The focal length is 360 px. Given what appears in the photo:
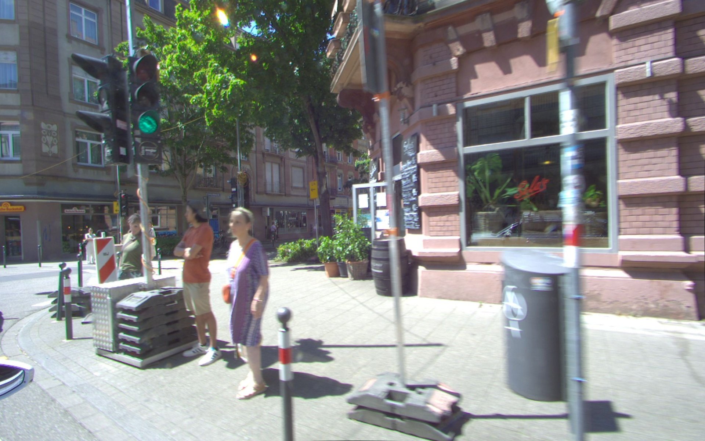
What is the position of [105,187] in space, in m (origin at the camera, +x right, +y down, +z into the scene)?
(-15.07, -2.35, 21.94)

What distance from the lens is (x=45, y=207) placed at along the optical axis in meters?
19.4

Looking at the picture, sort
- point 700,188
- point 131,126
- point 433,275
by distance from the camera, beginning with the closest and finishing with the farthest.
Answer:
point 131,126 < point 700,188 < point 433,275

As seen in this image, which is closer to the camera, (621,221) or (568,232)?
(621,221)

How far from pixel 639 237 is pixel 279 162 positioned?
32.7m

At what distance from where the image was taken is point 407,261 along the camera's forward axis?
21.6 ft

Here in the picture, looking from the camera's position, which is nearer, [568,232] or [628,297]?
[628,297]

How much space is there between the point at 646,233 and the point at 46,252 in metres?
25.1

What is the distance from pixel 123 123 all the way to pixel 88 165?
70.6 ft

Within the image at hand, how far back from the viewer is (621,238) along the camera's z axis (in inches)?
186

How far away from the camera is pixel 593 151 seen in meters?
4.90

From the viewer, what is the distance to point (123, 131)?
415 centimetres

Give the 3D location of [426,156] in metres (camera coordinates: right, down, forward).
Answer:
(1.24, -1.14, 6.05)

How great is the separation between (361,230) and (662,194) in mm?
5389

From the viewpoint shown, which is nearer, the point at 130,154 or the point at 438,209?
the point at 130,154

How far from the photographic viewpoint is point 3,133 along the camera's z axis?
19.1m

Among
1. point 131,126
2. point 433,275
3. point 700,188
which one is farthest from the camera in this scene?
point 433,275

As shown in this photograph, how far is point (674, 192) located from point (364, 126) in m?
4.39

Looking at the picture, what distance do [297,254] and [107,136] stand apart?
35.8 ft

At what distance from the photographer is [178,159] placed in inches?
840

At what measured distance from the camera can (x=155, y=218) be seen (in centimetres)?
2828

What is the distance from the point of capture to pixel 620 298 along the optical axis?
4.70 m

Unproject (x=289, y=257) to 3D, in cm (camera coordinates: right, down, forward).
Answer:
(-263, 118, 1482)
